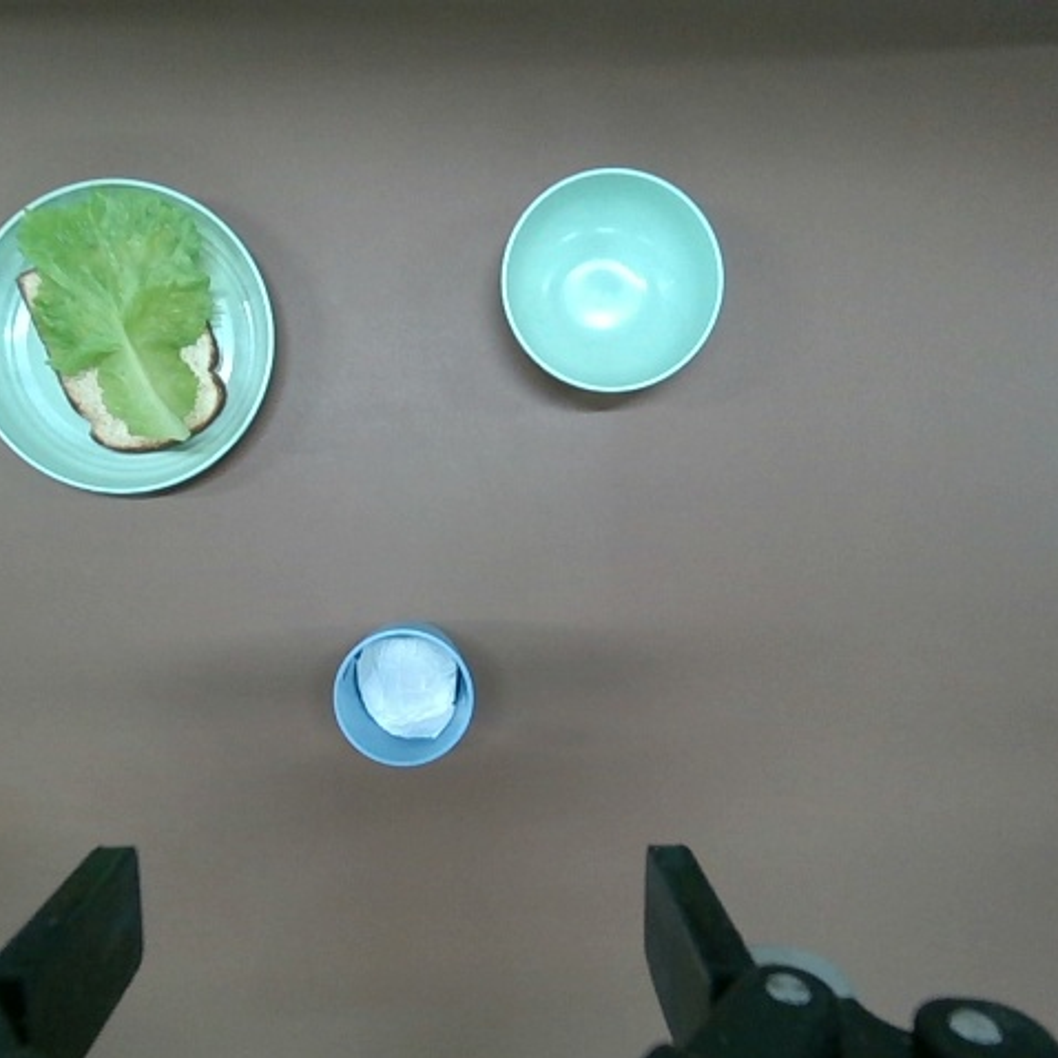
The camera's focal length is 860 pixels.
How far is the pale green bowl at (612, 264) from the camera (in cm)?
52.1
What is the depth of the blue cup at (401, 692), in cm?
55.3
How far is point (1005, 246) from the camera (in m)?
0.572
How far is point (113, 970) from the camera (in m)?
0.139
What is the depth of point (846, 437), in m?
0.580
